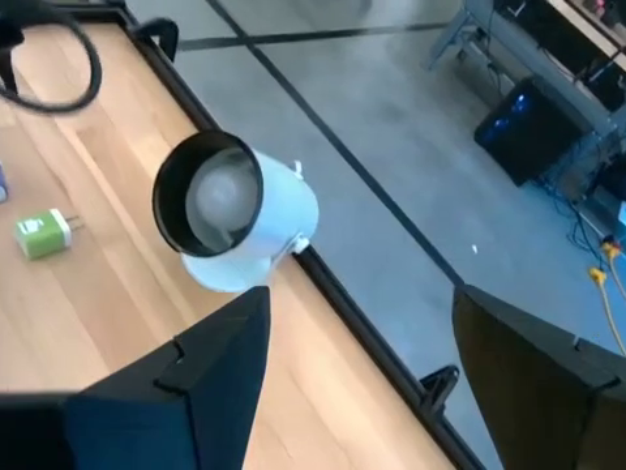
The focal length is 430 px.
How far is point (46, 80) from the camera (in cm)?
52.3
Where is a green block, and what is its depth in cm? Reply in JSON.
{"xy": [43, 230], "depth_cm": 39.1}
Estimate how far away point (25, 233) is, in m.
0.38
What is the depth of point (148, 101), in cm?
57.8
